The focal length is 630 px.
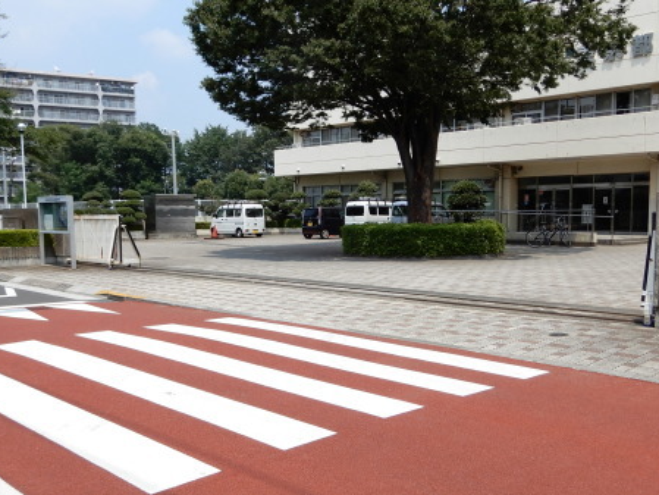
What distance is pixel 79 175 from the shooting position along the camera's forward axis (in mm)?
67114

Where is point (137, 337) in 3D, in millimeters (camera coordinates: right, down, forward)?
(-2338, 1090, 7793)

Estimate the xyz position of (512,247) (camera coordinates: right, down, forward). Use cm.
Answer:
(693, 0, 2365)

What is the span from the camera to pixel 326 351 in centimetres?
682

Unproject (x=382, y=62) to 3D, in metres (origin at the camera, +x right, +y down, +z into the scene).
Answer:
(1.38, -4.80, 16.37)

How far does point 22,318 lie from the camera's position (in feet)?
30.7

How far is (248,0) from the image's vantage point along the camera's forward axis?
17.8 meters

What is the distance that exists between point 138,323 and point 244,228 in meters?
25.1

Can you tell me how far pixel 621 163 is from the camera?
28.3 meters

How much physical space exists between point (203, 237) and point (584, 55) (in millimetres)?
22218

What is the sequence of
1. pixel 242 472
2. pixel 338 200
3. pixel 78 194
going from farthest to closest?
pixel 78 194, pixel 338 200, pixel 242 472

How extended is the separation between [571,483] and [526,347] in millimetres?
3535

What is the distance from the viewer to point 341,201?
1561 inches

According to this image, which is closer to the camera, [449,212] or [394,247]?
[394,247]

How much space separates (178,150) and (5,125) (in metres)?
50.8

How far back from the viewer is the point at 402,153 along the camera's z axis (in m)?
20.1

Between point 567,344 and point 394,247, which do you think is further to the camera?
point 394,247

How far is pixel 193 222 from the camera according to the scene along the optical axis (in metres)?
34.1

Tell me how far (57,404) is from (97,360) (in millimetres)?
1502

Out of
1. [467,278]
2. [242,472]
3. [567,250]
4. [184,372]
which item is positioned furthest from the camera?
[567,250]

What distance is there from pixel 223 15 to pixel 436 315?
44.0 feet

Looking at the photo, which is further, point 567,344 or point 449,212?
point 449,212

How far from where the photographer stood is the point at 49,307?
34.3 ft
